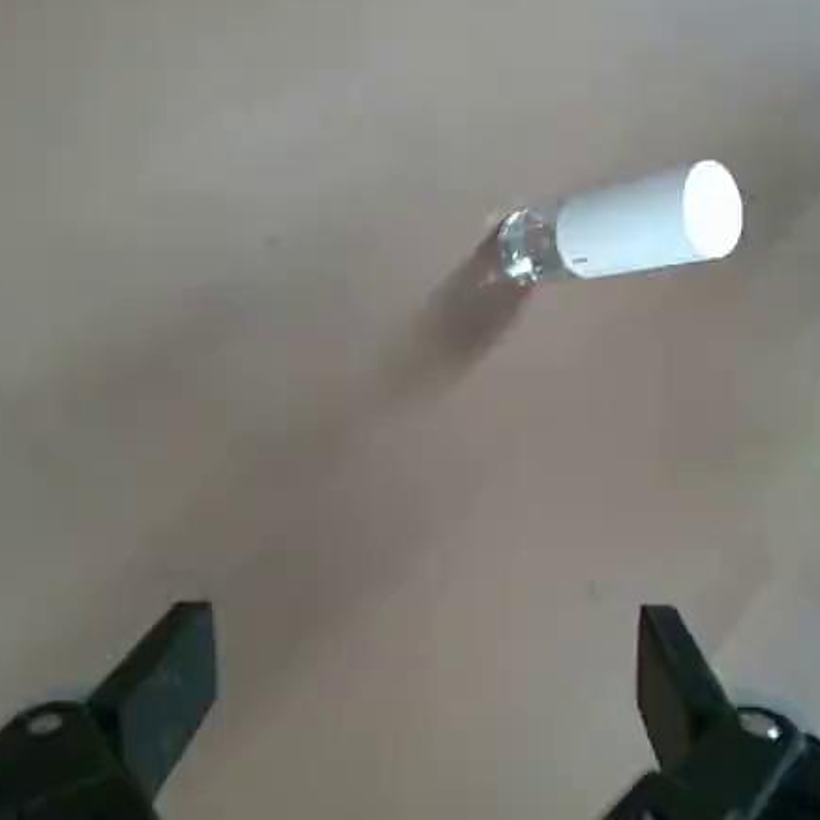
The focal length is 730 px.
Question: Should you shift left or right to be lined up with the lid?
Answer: To center on the lid, the arm must translate right.

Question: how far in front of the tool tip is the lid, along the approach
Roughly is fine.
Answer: To be level with the lid, the gripper must still advance 12 inches.

